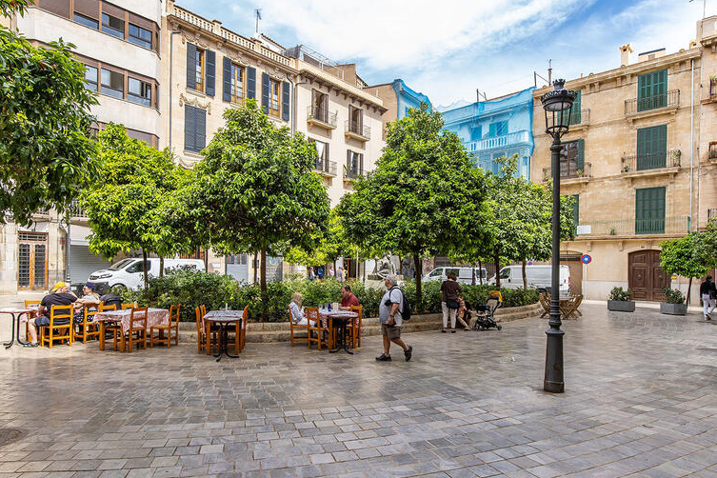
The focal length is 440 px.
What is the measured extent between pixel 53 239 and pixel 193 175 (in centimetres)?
1614

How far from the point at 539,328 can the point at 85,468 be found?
12889 millimetres

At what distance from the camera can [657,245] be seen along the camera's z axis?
87.2ft

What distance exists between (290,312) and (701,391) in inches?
293

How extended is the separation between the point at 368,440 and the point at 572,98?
5671 mm

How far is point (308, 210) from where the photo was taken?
381 inches

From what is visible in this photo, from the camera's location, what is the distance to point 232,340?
9.52 metres

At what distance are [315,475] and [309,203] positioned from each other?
6.71m

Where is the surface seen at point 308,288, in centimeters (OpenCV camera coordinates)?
(-151, 148, 1298)

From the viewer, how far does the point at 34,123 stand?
13.1ft

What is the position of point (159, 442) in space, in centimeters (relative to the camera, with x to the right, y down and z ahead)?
(-203, 207, 435)

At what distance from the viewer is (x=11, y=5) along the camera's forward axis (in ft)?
14.9

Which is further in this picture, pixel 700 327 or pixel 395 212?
pixel 700 327

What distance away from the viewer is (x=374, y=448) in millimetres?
4378

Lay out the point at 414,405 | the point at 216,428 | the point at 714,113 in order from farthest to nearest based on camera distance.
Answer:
the point at 714,113, the point at 414,405, the point at 216,428

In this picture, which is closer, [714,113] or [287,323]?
[287,323]

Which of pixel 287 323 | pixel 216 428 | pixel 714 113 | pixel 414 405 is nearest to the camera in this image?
pixel 216 428

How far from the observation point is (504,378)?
7.38 metres

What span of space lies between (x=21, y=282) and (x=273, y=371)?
68.7ft

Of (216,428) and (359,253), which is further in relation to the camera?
(359,253)

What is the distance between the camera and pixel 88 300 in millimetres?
10374

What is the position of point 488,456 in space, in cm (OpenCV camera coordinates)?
(126, 212, 430)

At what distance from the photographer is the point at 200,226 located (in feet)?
32.2
